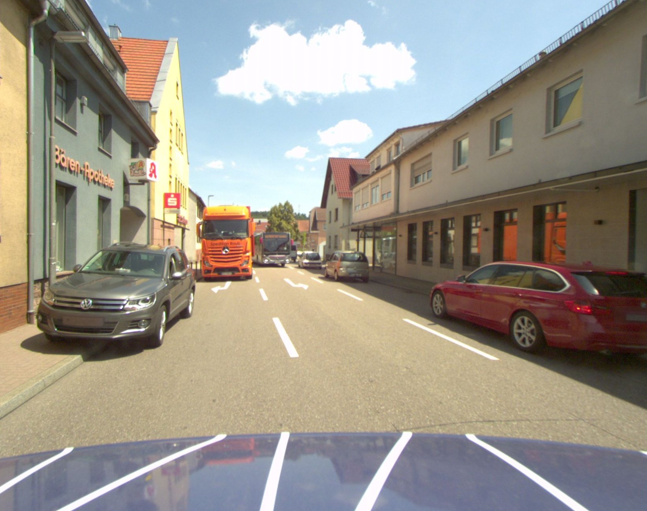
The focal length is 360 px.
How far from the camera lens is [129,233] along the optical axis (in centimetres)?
1451

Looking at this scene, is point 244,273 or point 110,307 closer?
point 110,307

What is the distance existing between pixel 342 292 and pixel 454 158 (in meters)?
7.39

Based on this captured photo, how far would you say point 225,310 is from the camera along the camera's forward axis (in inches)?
391

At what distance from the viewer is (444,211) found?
549 inches

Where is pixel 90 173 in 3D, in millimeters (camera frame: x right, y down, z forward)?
(-6340, -2212, 9101)

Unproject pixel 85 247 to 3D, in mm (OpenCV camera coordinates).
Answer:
(-6315, -212, 8904)

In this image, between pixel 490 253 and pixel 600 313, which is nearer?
pixel 600 313

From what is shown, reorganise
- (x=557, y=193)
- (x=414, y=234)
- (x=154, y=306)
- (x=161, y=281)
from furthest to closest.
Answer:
1. (x=414, y=234)
2. (x=557, y=193)
3. (x=161, y=281)
4. (x=154, y=306)

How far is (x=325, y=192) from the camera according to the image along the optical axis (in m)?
44.1

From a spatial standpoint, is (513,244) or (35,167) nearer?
(35,167)

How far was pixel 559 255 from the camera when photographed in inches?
530

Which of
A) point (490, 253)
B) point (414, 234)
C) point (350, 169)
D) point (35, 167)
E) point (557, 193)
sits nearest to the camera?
point (35, 167)

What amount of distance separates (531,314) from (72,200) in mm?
9785

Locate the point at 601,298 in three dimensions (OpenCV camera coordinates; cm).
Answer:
(343, 54, 494)

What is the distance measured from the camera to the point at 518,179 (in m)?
12.0

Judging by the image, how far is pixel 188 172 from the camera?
2646 centimetres

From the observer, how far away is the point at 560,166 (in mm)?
10383

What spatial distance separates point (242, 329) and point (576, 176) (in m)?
9.16

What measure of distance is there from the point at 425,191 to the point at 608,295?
1388 cm

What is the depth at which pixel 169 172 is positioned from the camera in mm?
19204

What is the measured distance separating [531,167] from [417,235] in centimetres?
821

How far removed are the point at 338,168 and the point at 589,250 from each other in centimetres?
3160
